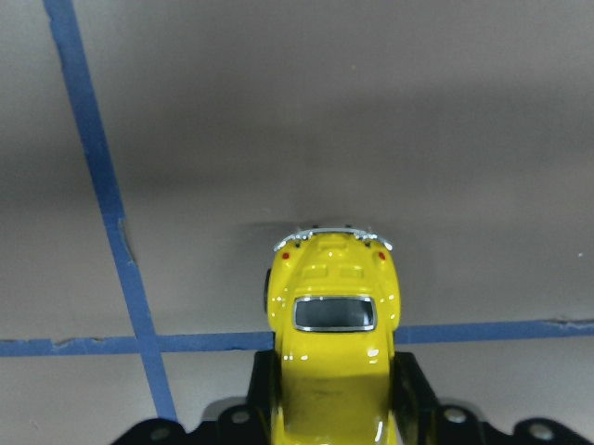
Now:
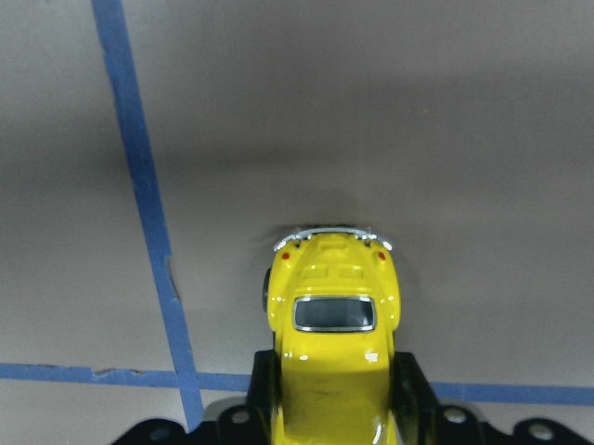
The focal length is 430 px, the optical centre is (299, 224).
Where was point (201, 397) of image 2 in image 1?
[163, 360]
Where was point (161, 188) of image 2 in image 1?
[111, 150]
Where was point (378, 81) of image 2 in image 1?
[309, 37]
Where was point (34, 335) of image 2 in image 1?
out of view
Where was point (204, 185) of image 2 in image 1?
[153, 146]
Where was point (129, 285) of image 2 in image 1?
[85, 250]
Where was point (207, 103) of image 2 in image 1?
[151, 64]
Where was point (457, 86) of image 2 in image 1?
[380, 40]
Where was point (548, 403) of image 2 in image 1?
[486, 339]
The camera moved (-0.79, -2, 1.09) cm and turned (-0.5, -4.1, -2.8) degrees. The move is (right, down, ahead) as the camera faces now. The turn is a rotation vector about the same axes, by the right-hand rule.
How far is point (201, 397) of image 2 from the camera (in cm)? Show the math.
Match in image 1: (163, 360)
Lens distortion: small
Corrected for the turn = (163, 360) rotated by (0.5, 4.1, 2.8) degrees = (190, 347)
Parallax in y = 347 - 397 = -50 px
Pixels from centre = 347 - 224 = 123 px
Depth = (focal length · move down - pixels from centre · move ahead) / parallax = (430 · (-2) - 123 · 1.09) / (-50) = (-860 - 134.07) / (-50) = -994.07 / (-50) = 19.9 cm
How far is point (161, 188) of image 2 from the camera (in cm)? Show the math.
Match in image 1: (111, 150)
Lens distortion: small
Corrected for the turn = (111, 150) rotated by (0.5, 4.1, 2.8) degrees = (150, 140)
Parallax in y = 140 - 188 = -48 px
Pixels from centre = 140 - 224 = -84 px
Depth = (focal length · move down - pixels from centre · move ahead) / parallax = (430 · (-2) - (-84) · 1.09) / (-48) = (-860 - (-91.56)) / (-48) = -768.44 / (-48) = 16.0 cm
